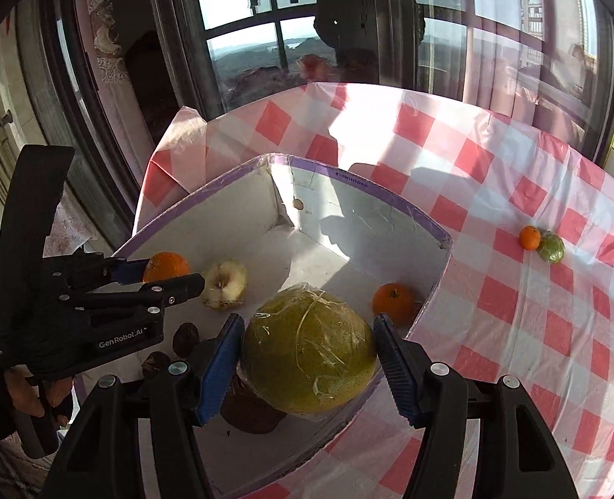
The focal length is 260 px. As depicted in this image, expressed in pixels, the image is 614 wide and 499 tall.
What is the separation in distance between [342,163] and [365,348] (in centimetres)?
36.2

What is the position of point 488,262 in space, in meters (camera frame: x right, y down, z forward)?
(0.252, 0.017, 0.291)

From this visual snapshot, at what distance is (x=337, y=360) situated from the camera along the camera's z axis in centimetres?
9.2

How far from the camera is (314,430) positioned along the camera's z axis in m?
0.20

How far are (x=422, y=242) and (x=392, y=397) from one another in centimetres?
14.9

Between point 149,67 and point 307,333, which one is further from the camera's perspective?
point 149,67

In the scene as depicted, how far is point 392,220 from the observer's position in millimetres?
234

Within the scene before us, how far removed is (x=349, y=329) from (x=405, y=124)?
0.37 metres

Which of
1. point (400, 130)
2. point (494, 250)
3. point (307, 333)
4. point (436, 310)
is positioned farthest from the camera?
point (400, 130)

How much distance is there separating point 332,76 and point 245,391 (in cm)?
66.5

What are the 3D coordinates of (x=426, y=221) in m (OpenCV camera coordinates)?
(0.099, -0.023, 0.196)

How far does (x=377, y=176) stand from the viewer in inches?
15.61

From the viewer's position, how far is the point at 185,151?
257 mm

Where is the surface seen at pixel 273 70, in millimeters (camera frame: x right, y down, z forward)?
(-198, -1059, 1246)

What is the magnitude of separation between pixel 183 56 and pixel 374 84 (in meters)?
0.47

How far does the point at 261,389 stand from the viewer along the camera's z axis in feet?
0.31

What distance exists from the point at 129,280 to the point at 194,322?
137mm

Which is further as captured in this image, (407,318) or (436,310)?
(436,310)

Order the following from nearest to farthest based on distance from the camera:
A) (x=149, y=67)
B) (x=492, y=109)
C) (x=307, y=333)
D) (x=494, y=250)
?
(x=307, y=333)
(x=494, y=250)
(x=492, y=109)
(x=149, y=67)

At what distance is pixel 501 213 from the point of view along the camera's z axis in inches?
13.08

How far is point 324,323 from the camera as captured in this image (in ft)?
0.32

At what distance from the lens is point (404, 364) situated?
0.256ft

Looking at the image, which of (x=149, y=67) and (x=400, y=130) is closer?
(x=400, y=130)
